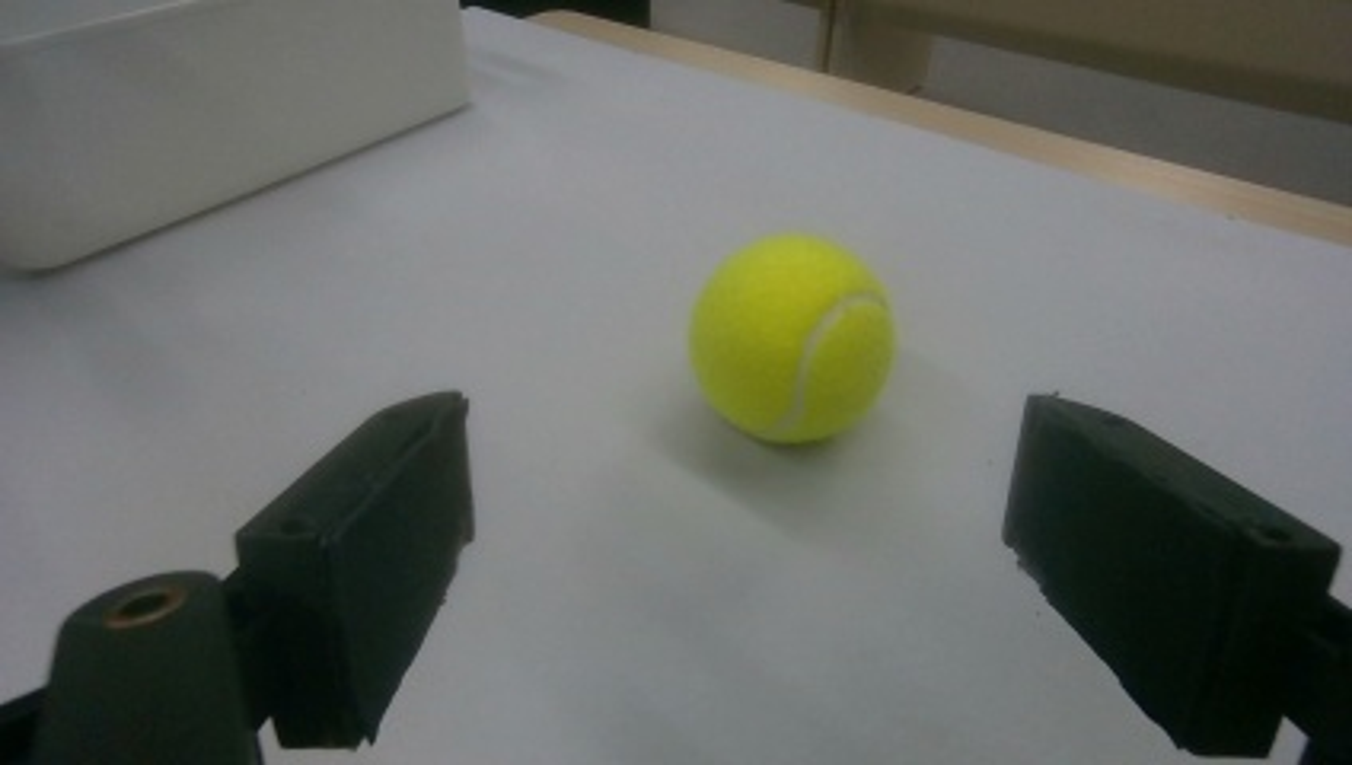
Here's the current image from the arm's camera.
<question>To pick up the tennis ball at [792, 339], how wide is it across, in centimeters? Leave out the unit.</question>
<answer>6</answer>
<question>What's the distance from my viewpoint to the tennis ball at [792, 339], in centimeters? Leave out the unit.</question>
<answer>20</answer>
